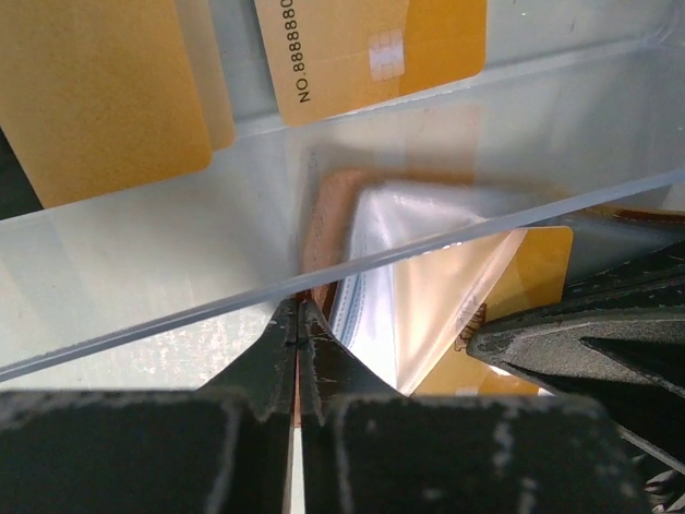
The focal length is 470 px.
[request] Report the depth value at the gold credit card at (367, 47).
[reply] 10.7 centimetres.
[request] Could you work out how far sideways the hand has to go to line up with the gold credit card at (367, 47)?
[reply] 1.6 centimetres right.
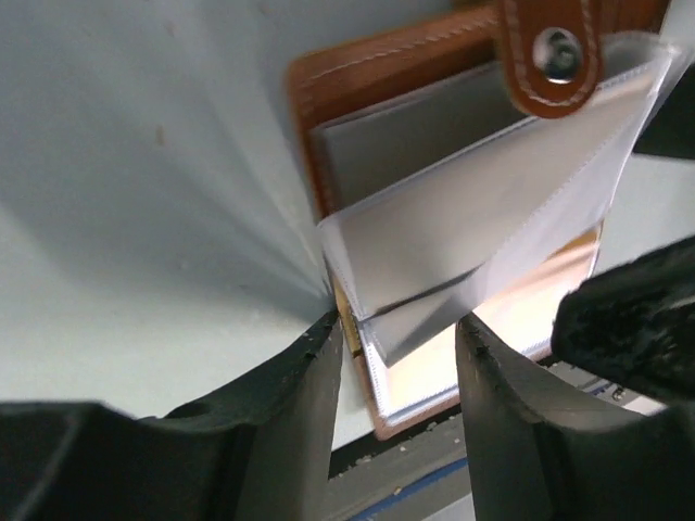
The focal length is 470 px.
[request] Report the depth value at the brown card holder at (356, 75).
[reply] 9.8 centimetres.
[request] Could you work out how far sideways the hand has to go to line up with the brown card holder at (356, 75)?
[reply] 0.8 centimetres left.
